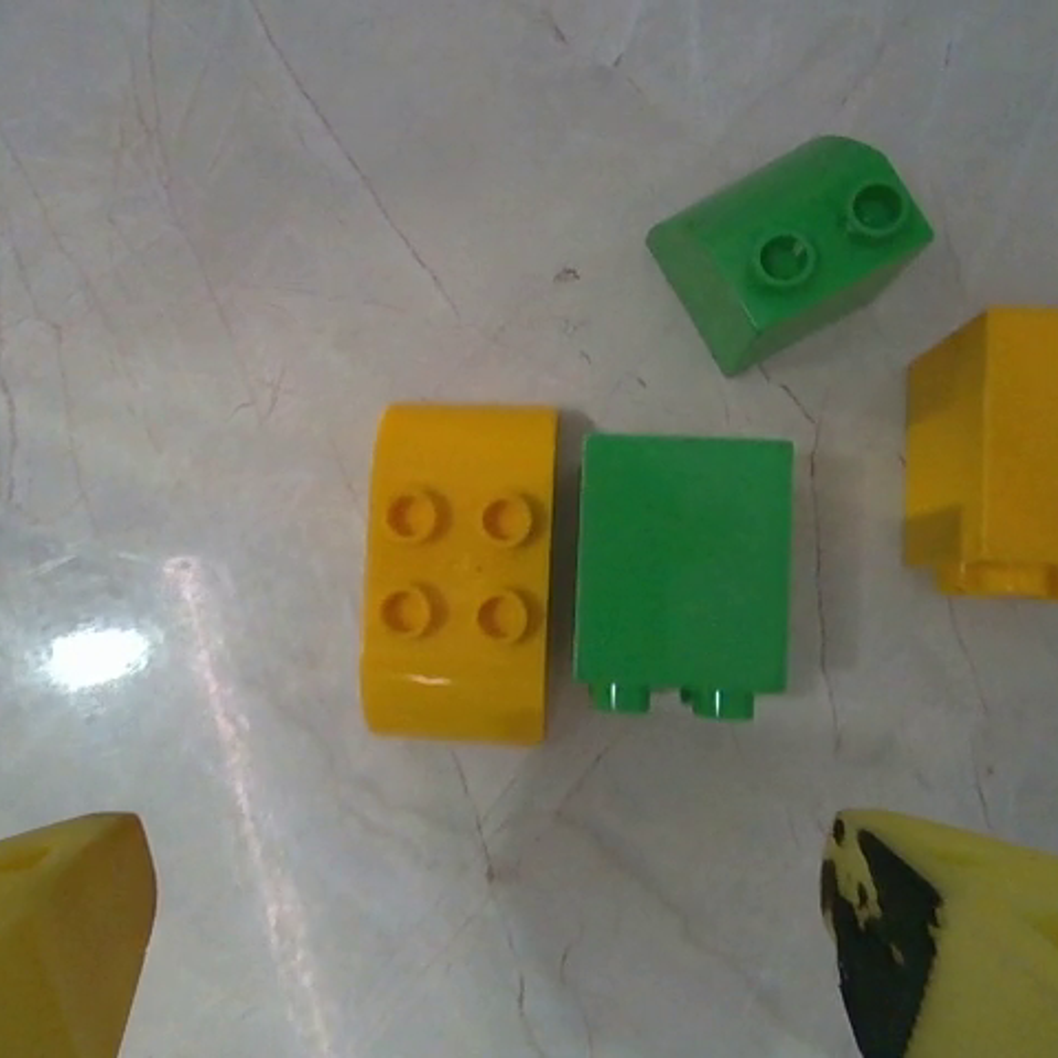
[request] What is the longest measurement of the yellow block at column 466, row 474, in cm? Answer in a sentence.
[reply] From one end to the other, the yellow block at column 466, row 474 is roughly 5.8cm.
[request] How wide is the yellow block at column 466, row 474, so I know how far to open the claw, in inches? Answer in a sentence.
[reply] The yellow block at column 466, row 474 is roughly 1.2in across.
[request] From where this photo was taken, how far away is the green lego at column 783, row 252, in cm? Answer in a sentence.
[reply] The green lego at column 783, row 252 is at a depth of 13.7cm.
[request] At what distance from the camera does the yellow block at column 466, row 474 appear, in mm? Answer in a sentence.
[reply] The yellow block at column 466, row 474 appears at a camera distance of 149mm.
